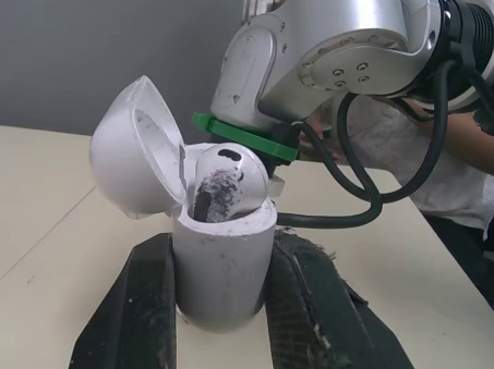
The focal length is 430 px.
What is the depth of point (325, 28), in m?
0.209
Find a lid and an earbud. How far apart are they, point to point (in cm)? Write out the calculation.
Lid: pixel (136, 148), depth ~ 7.4 cm
Earbud: pixel (231, 186), depth ~ 8.1 cm
Gap in the image plane ~ 1.8 cm
Depth gap = 8.1 - 7.4 = 0.7 cm
Straight-line distance = sqrt(gap in the image plane**2 + depth gap**2) = sqrt(1.8**2 + 0.7**2) = 1.9 cm
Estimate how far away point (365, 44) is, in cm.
21.0
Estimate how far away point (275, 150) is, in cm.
25.2
